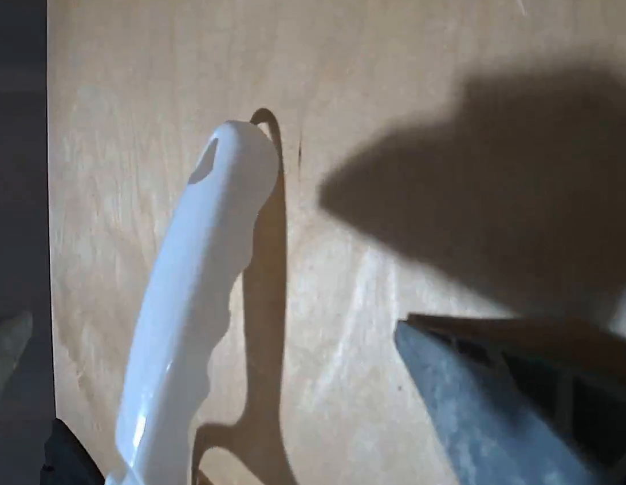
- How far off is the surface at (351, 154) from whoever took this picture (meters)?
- 0.14 m
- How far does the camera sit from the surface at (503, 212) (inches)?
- 4 in
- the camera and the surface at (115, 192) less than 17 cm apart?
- nope
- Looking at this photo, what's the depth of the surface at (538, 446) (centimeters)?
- 8 cm
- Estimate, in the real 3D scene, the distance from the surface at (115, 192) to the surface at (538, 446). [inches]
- 11 in
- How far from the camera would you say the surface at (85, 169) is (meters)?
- 0.37 m
